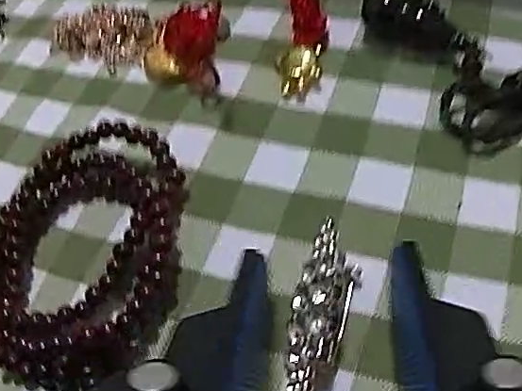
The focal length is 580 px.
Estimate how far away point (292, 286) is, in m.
0.132
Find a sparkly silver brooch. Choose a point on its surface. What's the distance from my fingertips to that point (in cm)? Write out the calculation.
Where the fingertips would meet: pixel (330, 285), depth ≈ 12.9 cm
Sparkly silver brooch: pixel (320, 313), depth ≈ 12.4 cm
Forward = object depth - fingertip depth = 12.4 - 12.9 = -0.5 cm
Right of the fingertips ≈ -0.2 cm
Down from the fingertips ≈ 0.5 cm
Distance = √(forward² + right² + down²) = √((-0.5)² + (-0.2)² + 0.5²) = 0.7 cm
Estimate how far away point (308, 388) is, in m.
0.114
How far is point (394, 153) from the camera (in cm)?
15.6
